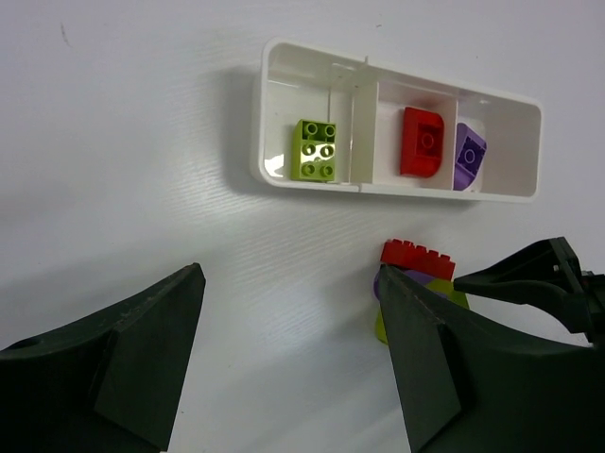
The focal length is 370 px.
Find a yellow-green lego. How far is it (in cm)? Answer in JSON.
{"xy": [314, 142], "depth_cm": 29.6}
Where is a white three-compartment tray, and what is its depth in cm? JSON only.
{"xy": [307, 82], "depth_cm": 30.5}
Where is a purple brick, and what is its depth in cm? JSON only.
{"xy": [471, 146], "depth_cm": 36.0}
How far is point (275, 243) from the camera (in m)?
0.310
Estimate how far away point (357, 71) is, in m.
0.278
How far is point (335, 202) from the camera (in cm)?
33.1
